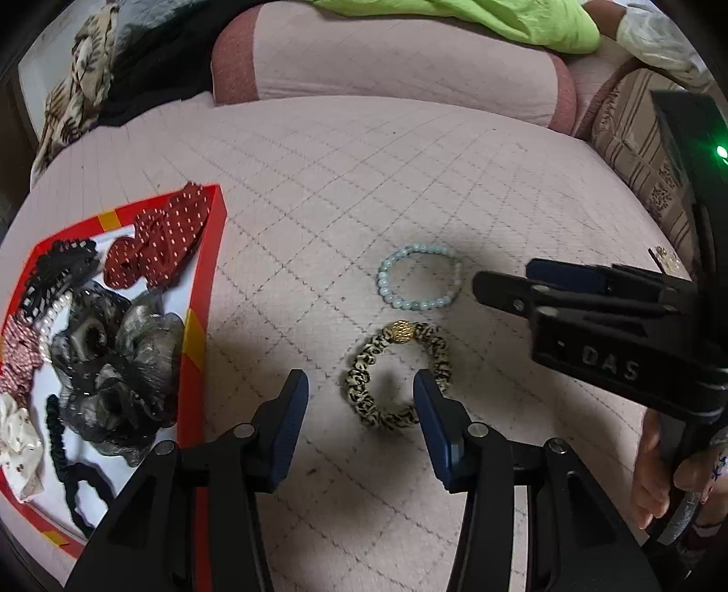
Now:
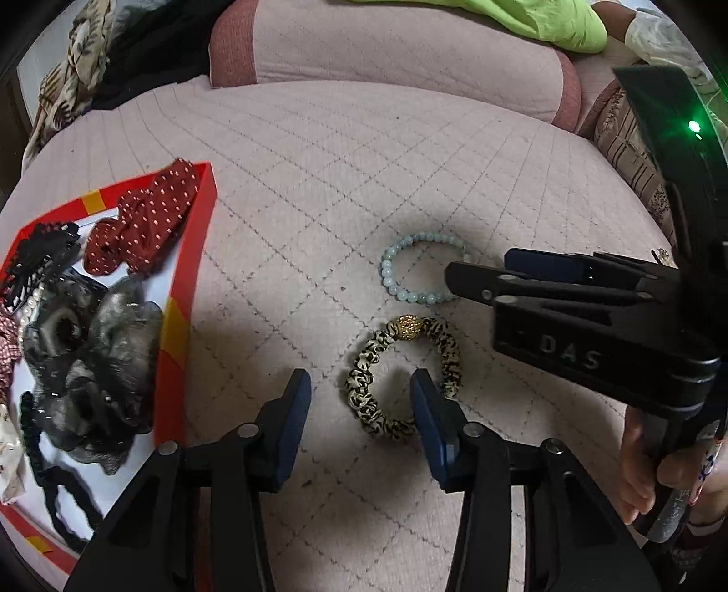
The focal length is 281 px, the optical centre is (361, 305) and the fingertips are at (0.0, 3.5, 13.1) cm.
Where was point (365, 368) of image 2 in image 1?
[363, 368]
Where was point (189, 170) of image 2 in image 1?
[201, 193]
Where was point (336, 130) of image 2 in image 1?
[336, 148]
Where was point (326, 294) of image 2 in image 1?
[328, 304]
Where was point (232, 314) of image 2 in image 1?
[244, 323]
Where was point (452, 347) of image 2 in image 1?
[442, 348]
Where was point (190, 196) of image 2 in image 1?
[203, 217]
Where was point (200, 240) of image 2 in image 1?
[214, 257]
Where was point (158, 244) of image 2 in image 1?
[176, 261]
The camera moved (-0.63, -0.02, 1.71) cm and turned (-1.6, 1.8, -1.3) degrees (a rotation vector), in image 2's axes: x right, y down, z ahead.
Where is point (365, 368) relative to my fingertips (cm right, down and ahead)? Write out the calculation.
Match in image 1: (363, 368)
Lens distortion: small
Corrected for the turn = (363, 368) rotated by (1.6, -1.8, 1.3) degrees = (353, 360)
Shift in x = 353 - 365 = -12 px
Pixels from centre = 353 - 361 = -8 px
Depth = (focal length * move right - pixels from centre * move ahead) / shift = (281 * (-0.63) - (-8) * 1.71) / (-12) = (-177.03 - (-13.68)) / (-12) = -163.35 / (-12) = 13.6 cm
Right of the camera = (x - centre x) * depth / focal length = (365 - 361) * 13.6 / 281 = 0.2 cm
Down from the camera = (y - centre y) * depth / focal length = (368 - 305) * 13.6 / 281 = 3.0 cm
Offset = (right, down, depth) - fingertips = (0.2, 3.0, 13.6) - (0.0, 3.5, 13.1) = (0.2, -0.5, 0.5) cm
If I closed now, would that point be between the fingertips? maybe
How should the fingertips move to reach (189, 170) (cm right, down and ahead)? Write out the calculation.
Match in image 1: (201, 193)
Lens distortion: too large to triangulate
Depth by eye: about 13.2 cm
Right of the camera: about -10.4 cm
Down from the camera: about -8.1 cm
Offset = (right, down, depth) - fingertips = (-10.4, -8.1, 13.2) - (0.0, 3.5, 13.1) = (-10.4, -11.6, 0.1) cm
If I closed now, would that point be between the fingertips? no
